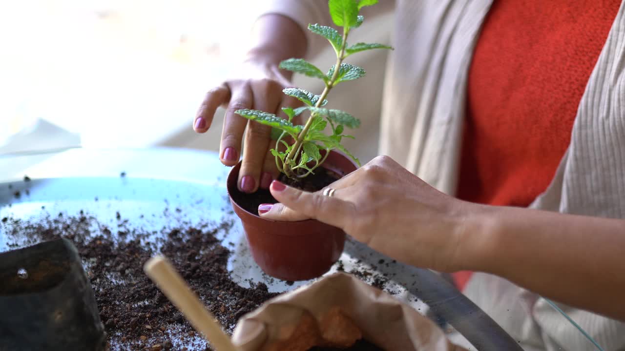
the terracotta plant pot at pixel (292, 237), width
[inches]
approximately 4 inches
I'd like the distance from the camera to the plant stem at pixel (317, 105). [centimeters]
approximately 47 centimeters
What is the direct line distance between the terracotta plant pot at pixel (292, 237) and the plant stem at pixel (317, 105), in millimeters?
approximately 100 millimeters
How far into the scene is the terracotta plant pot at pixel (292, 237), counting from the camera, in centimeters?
approximately 49 centimeters
